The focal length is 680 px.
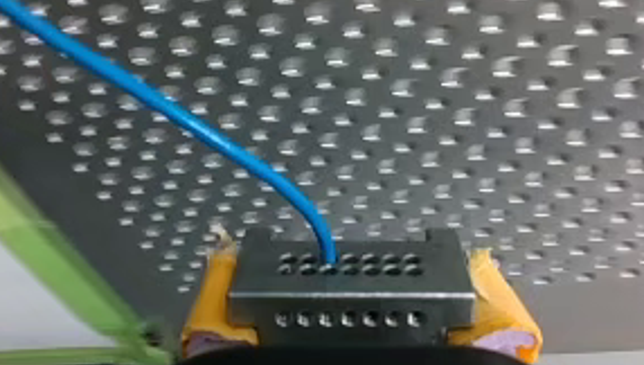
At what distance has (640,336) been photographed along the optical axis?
1.166 ft

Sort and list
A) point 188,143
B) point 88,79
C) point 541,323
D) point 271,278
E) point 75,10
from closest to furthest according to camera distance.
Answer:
point 271,278, point 75,10, point 88,79, point 188,143, point 541,323

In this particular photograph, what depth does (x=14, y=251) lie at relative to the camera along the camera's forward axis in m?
0.40

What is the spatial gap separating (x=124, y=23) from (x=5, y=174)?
13.2 centimetres

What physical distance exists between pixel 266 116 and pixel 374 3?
0.246ft

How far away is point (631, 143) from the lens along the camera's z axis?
0.879 ft

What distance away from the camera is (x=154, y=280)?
15.76 inches

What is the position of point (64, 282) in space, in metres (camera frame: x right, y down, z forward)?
(-0.157, 0.061, 0.419)

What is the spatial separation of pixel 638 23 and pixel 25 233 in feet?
1.07

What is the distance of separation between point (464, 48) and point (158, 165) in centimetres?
15.7

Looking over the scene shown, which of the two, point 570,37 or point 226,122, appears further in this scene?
point 226,122

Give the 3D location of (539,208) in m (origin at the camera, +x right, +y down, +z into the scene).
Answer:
(0.099, 0.012, 0.306)

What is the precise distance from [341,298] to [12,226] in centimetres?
32.8

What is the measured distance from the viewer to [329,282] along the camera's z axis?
0.366ft

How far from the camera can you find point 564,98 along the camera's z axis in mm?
258

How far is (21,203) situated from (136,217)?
0.07 m

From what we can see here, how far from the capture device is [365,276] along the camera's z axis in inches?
4.47

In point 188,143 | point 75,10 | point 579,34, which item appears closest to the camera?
point 579,34

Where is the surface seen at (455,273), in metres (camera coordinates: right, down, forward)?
(0.023, 0.015, 0.113)

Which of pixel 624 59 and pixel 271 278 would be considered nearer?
pixel 271 278

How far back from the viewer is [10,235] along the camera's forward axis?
392mm

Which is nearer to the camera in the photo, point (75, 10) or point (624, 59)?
point (624, 59)

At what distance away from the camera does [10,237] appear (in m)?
0.39
